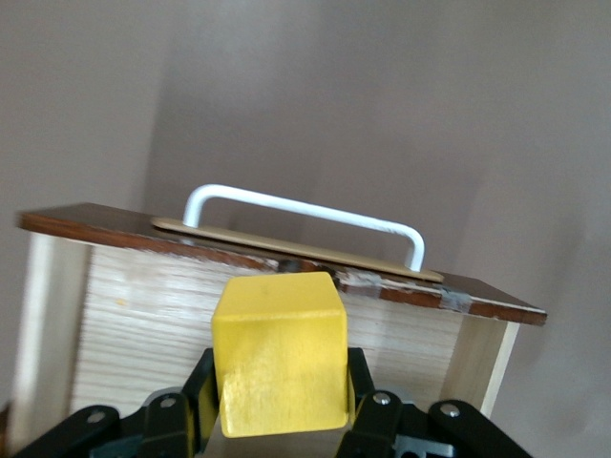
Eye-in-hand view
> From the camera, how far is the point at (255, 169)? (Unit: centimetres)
38.1
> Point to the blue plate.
no blue plate in this image
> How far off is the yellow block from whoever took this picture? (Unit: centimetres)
13.1
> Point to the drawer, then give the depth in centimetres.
(144, 305), 27.6 cm
